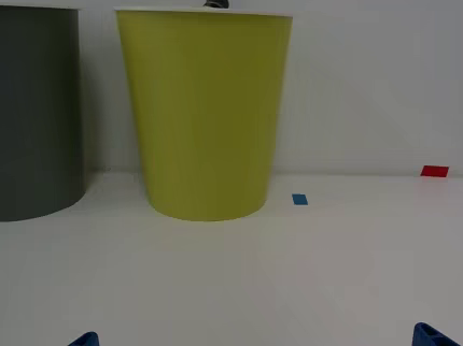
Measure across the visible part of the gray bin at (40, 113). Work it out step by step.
Actual size ≈ 22.5 cm
Opposite edges: (42, 8), (42, 214)
Size in pixels = 214 - 8 = 206 px
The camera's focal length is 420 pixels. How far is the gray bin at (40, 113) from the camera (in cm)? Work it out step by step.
Distance from the camera = focal length * actual size / size in pixels = 420 * 22.5 / 206 = 45.9 cm
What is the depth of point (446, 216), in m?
0.551
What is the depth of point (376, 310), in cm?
36.1
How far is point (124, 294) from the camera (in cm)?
36.5
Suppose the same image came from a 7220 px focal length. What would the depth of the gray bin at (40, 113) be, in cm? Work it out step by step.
Distance from the camera = focal length * actual size / size in pixels = 7220 * 22.5 / 206 = 788.6 cm
